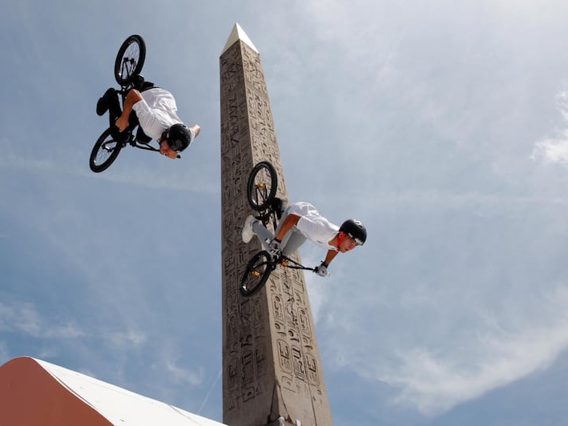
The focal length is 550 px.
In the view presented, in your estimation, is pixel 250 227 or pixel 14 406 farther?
pixel 250 227

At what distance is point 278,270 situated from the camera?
23.5 feet

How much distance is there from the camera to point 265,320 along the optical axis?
255 inches

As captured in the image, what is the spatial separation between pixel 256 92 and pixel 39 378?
7.21 metres

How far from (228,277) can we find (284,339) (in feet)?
4.45

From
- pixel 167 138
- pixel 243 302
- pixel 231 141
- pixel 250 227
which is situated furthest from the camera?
pixel 231 141

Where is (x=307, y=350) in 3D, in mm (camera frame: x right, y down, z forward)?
(281, 1665, 6670)

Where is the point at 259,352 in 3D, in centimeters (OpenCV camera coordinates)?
(-29, 161, 632)

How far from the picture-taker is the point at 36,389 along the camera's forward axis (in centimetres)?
316

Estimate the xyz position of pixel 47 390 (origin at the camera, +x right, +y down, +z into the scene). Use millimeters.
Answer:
(-1343, 1008, 3099)

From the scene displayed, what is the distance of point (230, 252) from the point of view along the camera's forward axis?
7620mm

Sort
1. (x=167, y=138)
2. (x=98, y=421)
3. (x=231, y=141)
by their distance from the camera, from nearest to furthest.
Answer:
(x=98, y=421) → (x=167, y=138) → (x=231, y=141)

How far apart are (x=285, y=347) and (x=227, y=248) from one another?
188cm

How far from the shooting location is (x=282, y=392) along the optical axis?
589cm

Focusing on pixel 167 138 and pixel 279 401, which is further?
pixel 279 401

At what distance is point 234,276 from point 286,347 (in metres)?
1.35

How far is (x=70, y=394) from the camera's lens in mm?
2997

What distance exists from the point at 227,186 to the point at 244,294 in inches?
126

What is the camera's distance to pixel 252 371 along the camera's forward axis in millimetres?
6260

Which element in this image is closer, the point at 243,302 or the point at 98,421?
the point at 98,421

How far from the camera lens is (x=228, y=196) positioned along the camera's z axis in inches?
322

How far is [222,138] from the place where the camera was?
9038 millimetres

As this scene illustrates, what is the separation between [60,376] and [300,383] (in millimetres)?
3505
